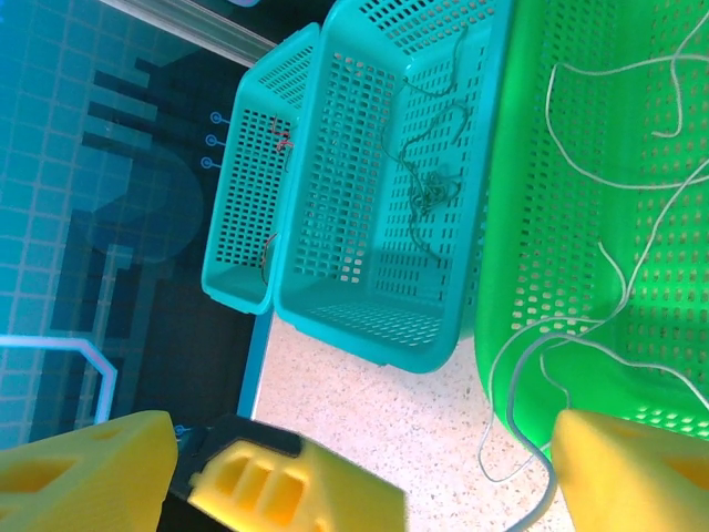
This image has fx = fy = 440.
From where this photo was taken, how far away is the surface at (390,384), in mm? around 458 mm
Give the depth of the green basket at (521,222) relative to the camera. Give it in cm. around 26.4 cm
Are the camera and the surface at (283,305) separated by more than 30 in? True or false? false
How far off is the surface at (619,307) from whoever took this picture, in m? around 0.281 m
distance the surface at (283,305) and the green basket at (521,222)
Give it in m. around 0.270 m
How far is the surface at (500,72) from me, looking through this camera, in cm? around 26.8 cm
